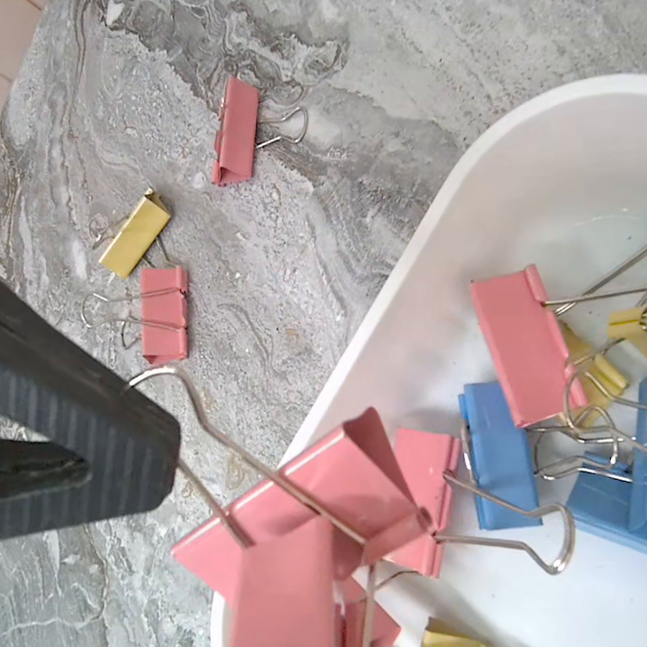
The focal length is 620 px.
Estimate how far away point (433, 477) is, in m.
0.241
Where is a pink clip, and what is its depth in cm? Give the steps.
Location: (523, 331)
Edge pixels: (502, 276), (553, 416)
Size in the image = √((553 − 502)² + (416 − 276)²) = 149 px
Real size ≈ 5.0 cm
Depth = focal length × real size ÷ size in the image = 620 × 5.0 ÷ 149 = 20.8 cm
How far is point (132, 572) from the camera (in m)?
0.358
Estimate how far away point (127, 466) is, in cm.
11.2
